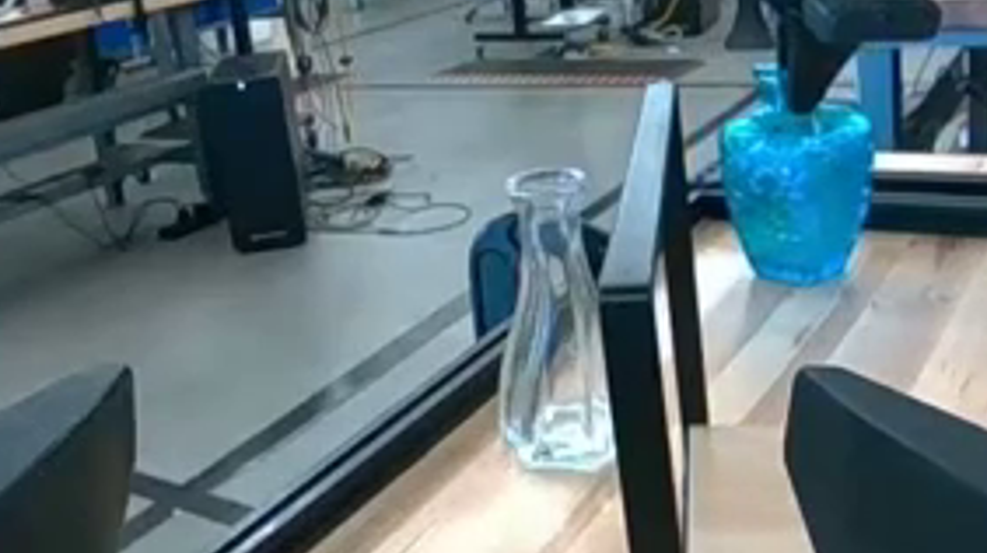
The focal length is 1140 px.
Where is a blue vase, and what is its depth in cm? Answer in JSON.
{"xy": [799, 155], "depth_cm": 63.7}
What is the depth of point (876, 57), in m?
1.786
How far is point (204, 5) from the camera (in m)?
4.034
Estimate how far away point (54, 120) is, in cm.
362.8
